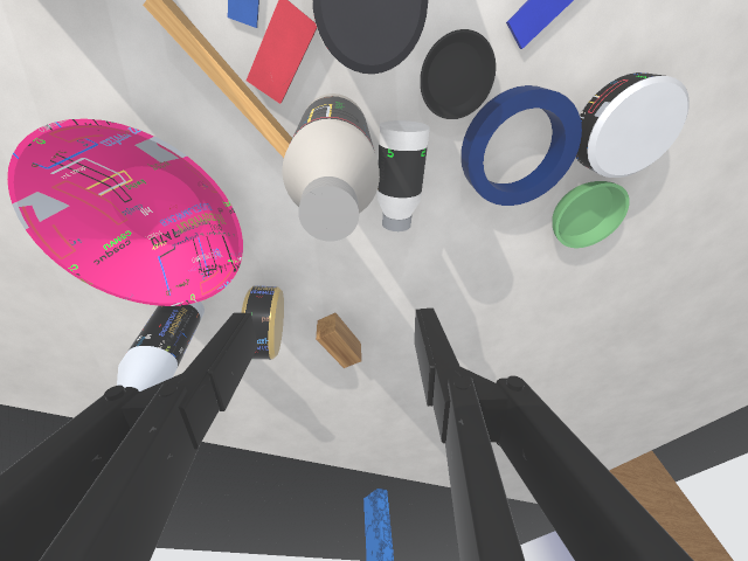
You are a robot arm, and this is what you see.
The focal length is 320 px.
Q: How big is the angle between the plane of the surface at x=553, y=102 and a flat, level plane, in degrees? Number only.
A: 0
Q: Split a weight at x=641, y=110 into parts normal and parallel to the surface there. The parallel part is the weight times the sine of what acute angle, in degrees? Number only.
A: 0
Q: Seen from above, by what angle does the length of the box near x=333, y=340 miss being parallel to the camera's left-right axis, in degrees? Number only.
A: 63
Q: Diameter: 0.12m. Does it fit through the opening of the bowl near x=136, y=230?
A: yes
